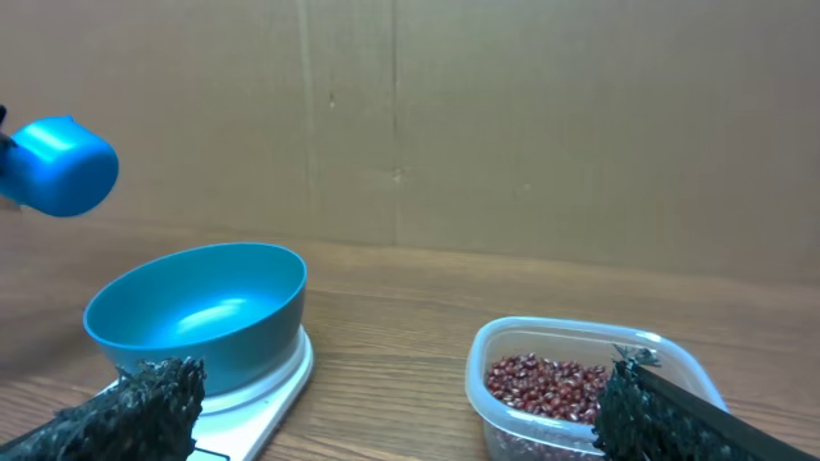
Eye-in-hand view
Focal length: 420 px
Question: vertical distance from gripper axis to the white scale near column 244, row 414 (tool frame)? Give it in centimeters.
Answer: down: 19.1 centimeters

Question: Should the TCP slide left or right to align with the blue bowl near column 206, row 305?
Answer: left

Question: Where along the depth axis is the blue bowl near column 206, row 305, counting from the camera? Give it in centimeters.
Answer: 41.2 centimeters

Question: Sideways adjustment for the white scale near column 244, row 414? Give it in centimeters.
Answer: left: 12.6 centimeters

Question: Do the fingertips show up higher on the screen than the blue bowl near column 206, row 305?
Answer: no

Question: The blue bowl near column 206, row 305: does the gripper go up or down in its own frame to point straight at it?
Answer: down

